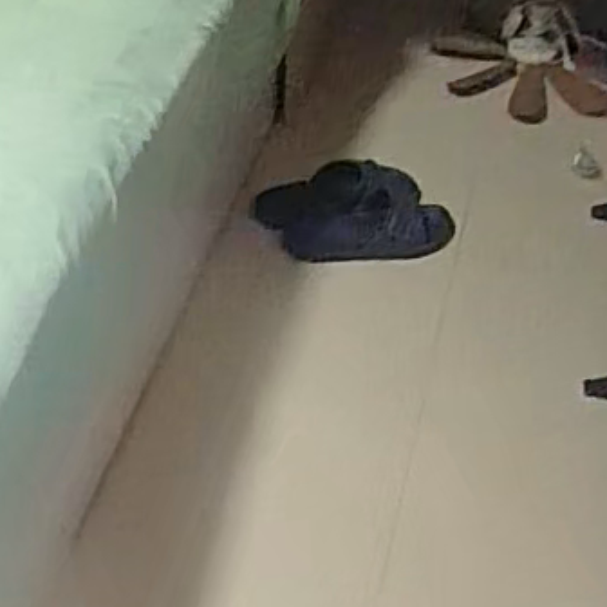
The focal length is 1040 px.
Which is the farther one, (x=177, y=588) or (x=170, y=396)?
(x=170, y=396)

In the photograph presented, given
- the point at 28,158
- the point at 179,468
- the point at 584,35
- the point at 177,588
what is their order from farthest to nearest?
1. the point at 584,35
2. the point at 179,468
3. the point at 177,588
4. the point at 28,158

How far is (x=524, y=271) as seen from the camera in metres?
1.695

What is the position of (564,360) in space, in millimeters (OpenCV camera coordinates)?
(391, 85, 1580)

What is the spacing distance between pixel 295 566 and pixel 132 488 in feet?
0.786

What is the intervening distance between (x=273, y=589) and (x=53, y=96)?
68.0cm

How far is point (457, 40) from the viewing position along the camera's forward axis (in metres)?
2.096

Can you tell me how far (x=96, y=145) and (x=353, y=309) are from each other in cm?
62.4

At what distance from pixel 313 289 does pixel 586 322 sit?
425mm

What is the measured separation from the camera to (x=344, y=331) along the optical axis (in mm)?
1656

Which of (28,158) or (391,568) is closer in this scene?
(28,158)

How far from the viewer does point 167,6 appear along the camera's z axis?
1.351 m

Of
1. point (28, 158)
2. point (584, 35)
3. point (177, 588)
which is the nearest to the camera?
point (28, 158)

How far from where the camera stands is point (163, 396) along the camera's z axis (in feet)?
4.891

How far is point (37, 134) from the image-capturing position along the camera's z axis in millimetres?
1180

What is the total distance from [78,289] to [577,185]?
984mm

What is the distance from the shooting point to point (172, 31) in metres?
1.316

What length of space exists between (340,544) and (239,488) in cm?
15.8

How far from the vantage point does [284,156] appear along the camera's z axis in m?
1.926

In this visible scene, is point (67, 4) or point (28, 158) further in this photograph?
point (67, 4)

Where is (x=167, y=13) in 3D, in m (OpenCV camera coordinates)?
(-0.178, -0.378, 1.338)

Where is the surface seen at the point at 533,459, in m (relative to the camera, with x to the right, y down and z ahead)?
(0.334, 0.227, 1.528)

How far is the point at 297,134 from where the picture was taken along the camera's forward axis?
192.1cm
